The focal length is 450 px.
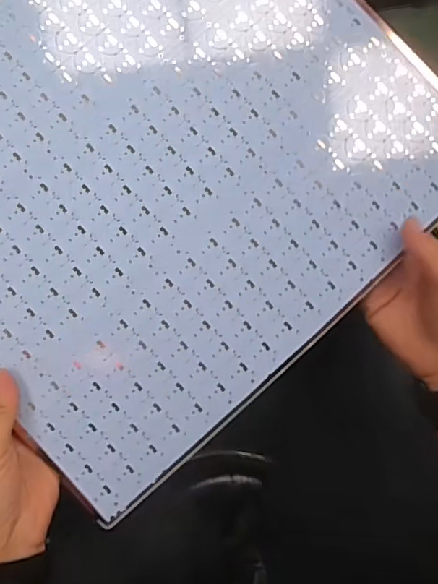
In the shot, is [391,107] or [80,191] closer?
[80,191]

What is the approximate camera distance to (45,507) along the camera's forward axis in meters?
0.321

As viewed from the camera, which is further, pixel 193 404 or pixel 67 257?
pixel 193 404

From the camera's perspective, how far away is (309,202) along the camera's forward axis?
338mm

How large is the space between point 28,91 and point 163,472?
0.943 ft

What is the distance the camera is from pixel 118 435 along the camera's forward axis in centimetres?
33.7

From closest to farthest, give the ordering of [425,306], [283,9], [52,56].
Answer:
[52,56]
[283,9]
[425,306]

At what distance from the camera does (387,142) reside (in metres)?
0.346

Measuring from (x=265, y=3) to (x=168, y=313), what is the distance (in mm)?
240

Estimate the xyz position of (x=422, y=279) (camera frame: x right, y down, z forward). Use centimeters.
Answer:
(14.0, -1.4, 35.6)

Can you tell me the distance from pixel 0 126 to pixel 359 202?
0.266 meters

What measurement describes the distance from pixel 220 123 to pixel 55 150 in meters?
0.121

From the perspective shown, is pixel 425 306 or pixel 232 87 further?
pixel 425 306

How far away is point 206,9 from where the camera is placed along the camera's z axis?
300 millimetres

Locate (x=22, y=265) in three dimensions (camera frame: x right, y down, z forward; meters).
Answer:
(-0.138, -0.018, 0.298)

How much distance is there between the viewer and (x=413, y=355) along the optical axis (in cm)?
37.7

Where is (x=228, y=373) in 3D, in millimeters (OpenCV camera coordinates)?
(2, 54, 344)

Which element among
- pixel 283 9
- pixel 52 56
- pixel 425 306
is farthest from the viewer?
pixel 425 306

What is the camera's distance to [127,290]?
317 mm

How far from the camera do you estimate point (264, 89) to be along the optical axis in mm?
318

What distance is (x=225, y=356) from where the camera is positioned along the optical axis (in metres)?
0.342

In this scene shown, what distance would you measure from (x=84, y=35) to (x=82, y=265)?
0.168 m

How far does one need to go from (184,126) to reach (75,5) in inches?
4.73
